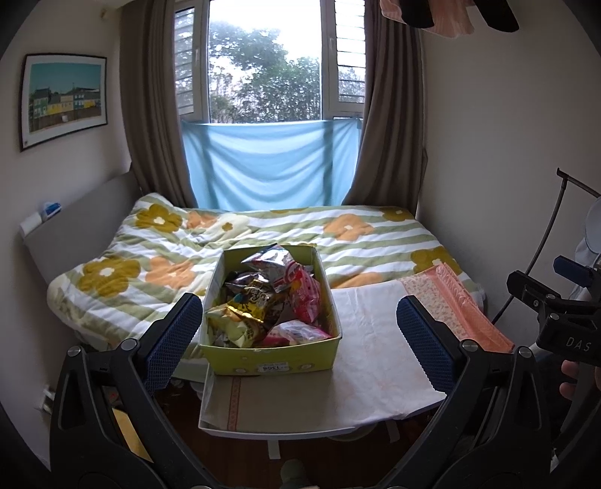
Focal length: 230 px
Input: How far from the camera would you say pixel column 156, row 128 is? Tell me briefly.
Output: 1.23 meters from the camera.
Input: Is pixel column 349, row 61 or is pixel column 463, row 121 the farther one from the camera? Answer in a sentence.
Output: Pixel column 349, row 61 is further.
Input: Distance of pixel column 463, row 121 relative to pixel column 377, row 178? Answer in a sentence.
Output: My estimate is 0.76 meters.
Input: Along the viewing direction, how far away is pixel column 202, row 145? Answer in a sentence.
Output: Pixel column 202, row 145 sits about 1.52 meters away.
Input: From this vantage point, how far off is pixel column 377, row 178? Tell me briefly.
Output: Looks like 1.59 meters.
